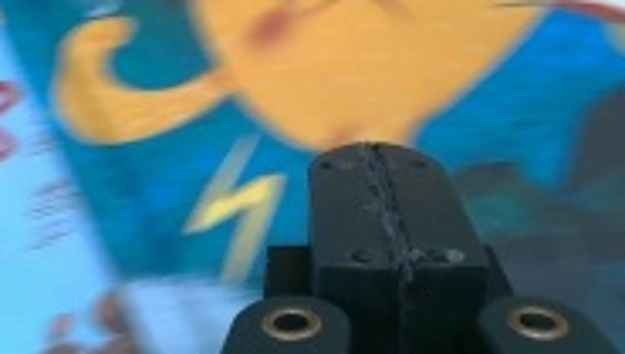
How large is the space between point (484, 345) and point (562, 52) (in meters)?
0.09

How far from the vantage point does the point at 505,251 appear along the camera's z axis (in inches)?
4.79

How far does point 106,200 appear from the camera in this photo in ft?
0.46

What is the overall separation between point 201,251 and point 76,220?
2.7 cm

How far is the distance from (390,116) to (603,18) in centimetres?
4.5

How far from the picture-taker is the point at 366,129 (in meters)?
0.14

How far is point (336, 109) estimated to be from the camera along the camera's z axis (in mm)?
140

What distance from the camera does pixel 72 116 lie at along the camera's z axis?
6.02 inches

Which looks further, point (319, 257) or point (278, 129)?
point (278, 129)

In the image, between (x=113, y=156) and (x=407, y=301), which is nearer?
(x=407, y=301)

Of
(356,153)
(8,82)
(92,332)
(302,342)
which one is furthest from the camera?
(8,82)

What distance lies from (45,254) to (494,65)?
0.300 feet

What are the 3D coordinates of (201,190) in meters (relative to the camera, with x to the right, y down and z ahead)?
(-0.021, 0.003, 0.138)

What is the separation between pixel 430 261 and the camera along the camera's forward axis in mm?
75

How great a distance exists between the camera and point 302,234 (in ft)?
0.42

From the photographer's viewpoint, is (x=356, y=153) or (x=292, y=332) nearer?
(x=292, y=332)

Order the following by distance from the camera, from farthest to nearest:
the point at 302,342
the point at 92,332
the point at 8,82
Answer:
1. the point at 8,82
2. the point at 92,332
3. the point at 302,342

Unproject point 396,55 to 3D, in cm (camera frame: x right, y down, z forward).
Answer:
(1.6, -2.4, 14.2)

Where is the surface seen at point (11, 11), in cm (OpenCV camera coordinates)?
(-7.1, -3.9, 17.2)

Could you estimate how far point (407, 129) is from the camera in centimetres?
13.6

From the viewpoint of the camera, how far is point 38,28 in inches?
6.54

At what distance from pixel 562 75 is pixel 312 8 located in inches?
1.98

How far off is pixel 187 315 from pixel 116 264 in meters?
0.02
